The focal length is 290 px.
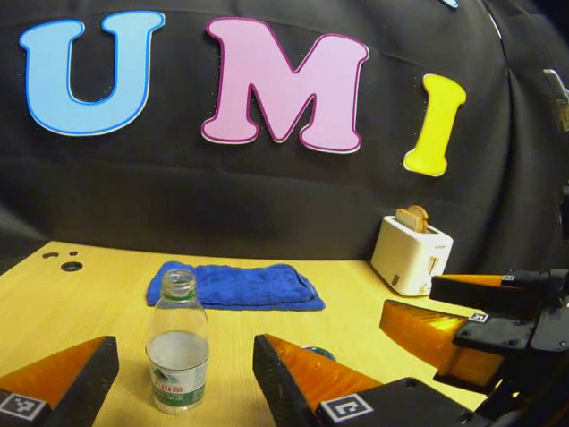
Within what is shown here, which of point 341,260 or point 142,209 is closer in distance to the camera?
point 142,209

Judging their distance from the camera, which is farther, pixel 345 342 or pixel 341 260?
pixel 341 260

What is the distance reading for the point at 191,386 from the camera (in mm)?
235

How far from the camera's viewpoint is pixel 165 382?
0.22 meters

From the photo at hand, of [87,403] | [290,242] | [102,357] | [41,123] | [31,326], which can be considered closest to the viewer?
[87,403]

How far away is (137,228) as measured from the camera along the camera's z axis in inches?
24.23

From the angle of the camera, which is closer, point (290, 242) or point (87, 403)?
point (87, 403)

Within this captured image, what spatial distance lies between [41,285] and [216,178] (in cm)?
47.5

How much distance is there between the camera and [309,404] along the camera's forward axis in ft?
0.29

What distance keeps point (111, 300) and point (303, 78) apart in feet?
2.13

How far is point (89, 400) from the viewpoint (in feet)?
0.24

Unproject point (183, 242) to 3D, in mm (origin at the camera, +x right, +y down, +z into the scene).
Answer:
(-242, 81, 660)

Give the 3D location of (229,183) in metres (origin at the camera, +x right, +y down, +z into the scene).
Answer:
(-0.120, -0.074, 0.621)

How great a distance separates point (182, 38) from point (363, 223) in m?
0.66

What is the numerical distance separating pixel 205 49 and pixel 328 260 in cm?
66.1

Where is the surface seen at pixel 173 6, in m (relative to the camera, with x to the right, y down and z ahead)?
(-0.177, -0.492, 0.417)

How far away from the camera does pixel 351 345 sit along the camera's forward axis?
1.519 feet

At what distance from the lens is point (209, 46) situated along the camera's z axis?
0.48 metres

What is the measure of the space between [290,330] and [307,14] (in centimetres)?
72.4

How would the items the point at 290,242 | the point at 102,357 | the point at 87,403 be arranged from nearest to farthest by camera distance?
the point at 87,403, the point at 102,357, the point at 290,242

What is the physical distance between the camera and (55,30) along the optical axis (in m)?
0.35

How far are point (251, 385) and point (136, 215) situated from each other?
1.612 ft

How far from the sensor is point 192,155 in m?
0.57
